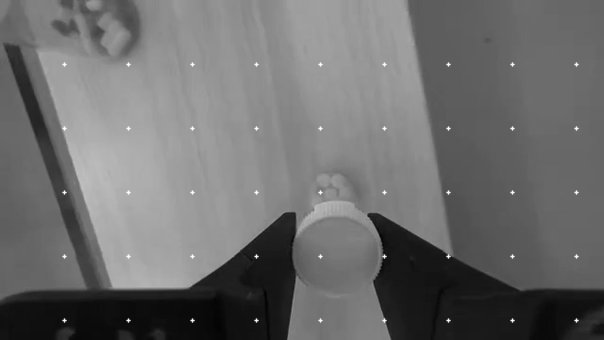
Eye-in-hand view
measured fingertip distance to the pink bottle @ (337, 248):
26 mm
